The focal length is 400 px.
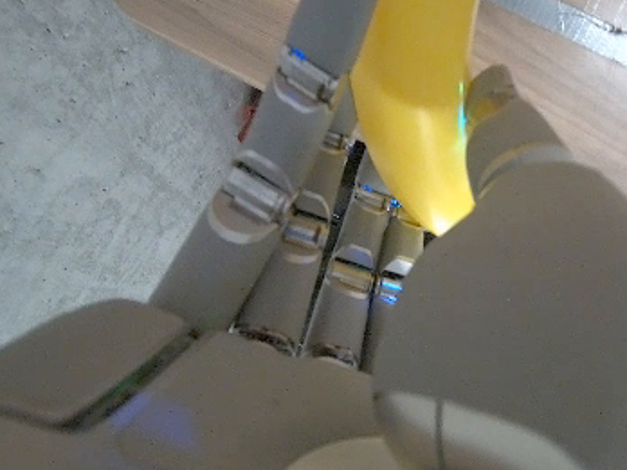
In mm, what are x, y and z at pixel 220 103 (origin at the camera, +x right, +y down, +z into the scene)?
(-152, -211, 778)

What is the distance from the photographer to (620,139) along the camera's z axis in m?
0.241

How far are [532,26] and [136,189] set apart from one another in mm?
608

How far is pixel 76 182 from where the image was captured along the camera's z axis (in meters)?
0.585

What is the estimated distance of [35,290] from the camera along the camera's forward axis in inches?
23.52

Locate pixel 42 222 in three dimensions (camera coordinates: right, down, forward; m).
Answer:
(-0.311, -0.010, 0.563)

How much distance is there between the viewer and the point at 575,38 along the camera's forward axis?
0.205 meters

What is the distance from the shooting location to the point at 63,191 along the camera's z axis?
22.50 inches

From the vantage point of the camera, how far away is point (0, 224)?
519 mm

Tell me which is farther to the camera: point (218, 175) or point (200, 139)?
point (218, 175)

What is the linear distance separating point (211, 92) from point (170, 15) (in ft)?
0.945

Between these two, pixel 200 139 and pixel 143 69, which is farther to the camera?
pixel 200 139

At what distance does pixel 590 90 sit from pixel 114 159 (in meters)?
0.585

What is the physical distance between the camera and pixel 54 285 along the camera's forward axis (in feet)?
2.047

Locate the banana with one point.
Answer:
(415,67)

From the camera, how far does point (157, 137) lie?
677 mm

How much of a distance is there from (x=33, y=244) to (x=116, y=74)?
213 mm

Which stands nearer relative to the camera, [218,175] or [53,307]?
[53,307]
